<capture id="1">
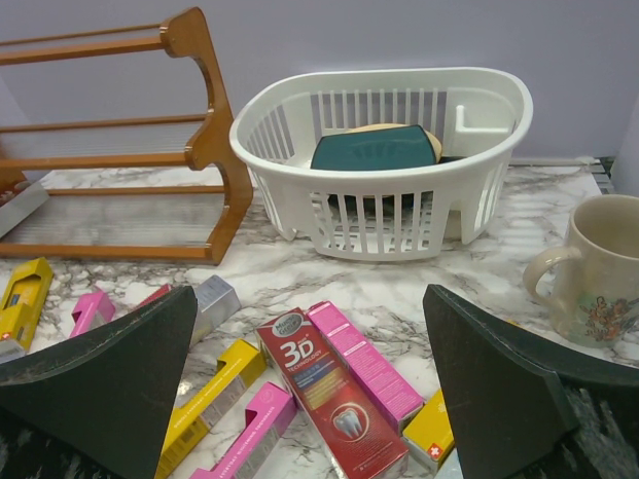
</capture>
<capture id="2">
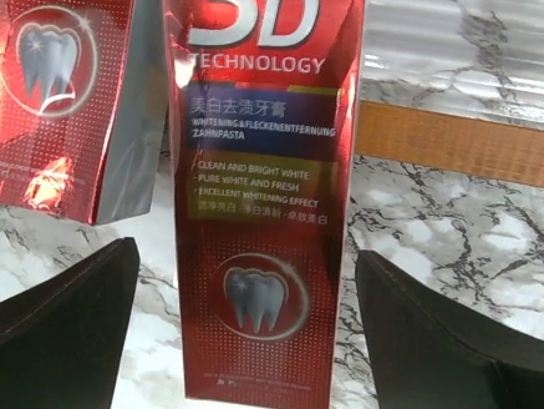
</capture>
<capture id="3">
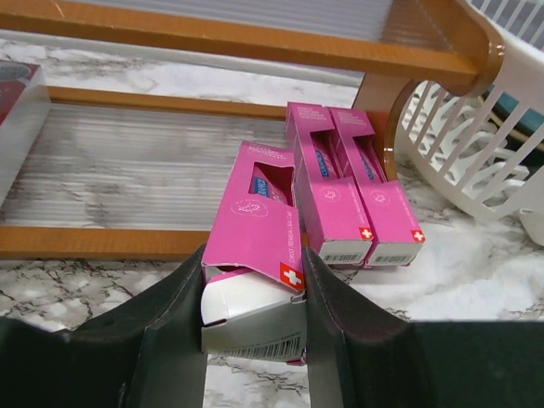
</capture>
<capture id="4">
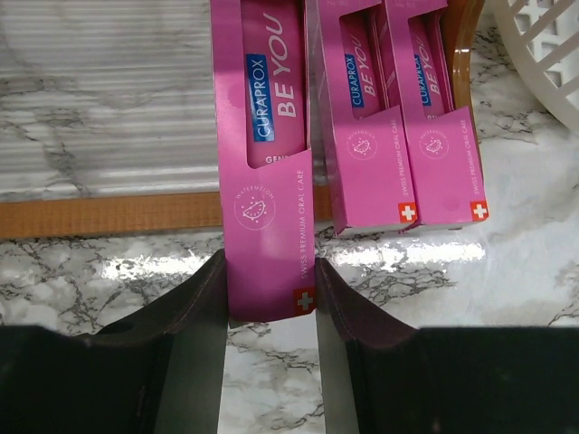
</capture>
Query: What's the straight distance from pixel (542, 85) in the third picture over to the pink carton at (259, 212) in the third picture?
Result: 8.9 inches
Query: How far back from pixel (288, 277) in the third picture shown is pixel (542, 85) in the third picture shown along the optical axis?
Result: 4.9 inches
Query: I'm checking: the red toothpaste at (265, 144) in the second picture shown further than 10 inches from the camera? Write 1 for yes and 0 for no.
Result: 0
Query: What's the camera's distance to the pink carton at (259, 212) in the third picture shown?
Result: 5.8 inches
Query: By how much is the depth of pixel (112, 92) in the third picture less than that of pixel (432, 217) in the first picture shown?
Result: 4.6 inches
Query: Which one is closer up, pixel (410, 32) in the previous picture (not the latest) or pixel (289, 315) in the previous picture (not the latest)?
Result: pixel (289, 315) in the previous picture (not the latest)
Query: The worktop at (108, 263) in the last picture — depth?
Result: 8.5 inches
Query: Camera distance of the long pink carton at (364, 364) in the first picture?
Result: 15.7 inches
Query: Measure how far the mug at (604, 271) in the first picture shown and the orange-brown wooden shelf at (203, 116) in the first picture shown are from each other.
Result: 21.9 inches
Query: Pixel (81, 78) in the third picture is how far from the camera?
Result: 15.9 inches
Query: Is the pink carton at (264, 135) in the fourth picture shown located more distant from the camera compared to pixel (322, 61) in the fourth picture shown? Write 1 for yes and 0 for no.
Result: 0
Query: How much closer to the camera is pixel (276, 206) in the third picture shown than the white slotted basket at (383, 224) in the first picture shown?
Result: 13.7 inches
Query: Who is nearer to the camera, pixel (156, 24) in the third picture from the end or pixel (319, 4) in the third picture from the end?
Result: pixel (319, 4) in the third picture from the end
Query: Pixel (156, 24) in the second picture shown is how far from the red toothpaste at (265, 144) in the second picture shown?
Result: 2.2 inches
